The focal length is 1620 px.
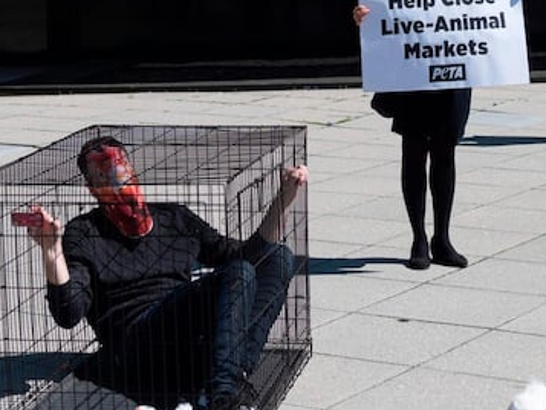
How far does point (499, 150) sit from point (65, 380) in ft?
21.2

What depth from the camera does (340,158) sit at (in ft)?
39.6

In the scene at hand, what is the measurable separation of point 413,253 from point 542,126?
5.43 m

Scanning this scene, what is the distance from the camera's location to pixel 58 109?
15294 mm

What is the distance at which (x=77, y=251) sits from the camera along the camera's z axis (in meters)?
6.05

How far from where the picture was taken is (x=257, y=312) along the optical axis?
5.99 meters

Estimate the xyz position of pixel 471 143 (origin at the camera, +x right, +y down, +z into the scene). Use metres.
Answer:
(1.56, -0.48, 12.66)

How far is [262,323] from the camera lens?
5991 millimetres

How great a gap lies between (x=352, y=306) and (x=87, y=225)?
6.14 ft

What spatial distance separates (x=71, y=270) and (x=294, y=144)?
1.26 m

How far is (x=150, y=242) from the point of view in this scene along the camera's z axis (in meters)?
6.20

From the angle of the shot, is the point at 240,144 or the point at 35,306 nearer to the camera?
the point at 240,144

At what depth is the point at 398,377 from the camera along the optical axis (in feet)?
21.3

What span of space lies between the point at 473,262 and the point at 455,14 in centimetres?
132

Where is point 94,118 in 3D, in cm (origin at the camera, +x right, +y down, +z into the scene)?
(-159, -77, 1452)

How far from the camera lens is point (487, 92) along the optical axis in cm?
1558

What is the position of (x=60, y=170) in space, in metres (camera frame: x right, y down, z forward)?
(-0.90, -0.15, 6.97)

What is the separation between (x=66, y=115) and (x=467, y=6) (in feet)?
22.6

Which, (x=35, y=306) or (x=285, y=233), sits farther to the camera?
(x=35, y=306)

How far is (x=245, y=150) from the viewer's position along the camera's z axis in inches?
342
